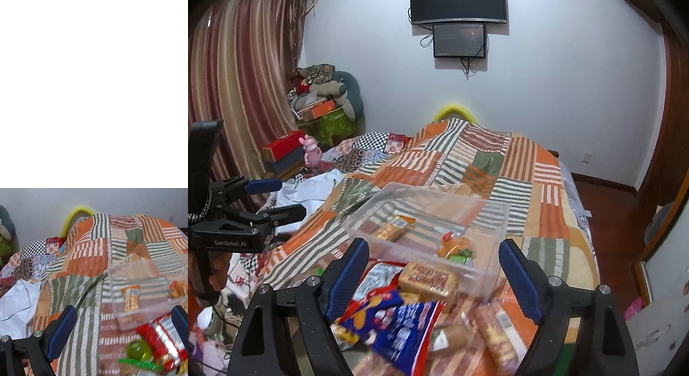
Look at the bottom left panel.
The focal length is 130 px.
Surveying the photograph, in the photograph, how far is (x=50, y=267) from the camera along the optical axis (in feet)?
1.954

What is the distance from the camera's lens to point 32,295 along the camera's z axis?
622mm

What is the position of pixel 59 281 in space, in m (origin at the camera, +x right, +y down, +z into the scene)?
(-0.115, 0.000, 0.428)

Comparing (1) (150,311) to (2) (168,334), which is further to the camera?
(1) (150,311)

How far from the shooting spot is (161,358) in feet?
0.562

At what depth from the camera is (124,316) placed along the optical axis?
23.8 cm

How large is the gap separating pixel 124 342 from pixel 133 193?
5.270 ft

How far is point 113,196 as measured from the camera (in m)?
1.285

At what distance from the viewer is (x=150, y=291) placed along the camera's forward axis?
1.123ft

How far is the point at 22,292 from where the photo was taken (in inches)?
24.33

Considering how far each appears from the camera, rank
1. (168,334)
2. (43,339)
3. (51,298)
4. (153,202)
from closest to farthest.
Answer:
(43,339) < (168,334) < (51,298) < (153,202)

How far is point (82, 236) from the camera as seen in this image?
2.258 ft

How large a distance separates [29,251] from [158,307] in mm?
986

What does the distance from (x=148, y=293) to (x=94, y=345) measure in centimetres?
20.0

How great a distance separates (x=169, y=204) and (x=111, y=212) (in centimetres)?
86.2

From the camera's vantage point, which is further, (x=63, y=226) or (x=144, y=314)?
(x=63, y=226)

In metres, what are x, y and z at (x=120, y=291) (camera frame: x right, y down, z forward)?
(0.076, 0.028, 0.368)

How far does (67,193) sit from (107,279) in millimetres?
1309

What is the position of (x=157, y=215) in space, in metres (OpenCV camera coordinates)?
(0.837, -0.922, 1.494)

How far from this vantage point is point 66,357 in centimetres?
26.5

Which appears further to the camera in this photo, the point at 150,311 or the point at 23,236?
the point at 23,236

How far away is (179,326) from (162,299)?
0.836 ft

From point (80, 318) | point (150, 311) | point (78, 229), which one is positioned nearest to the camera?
point (150, 311)
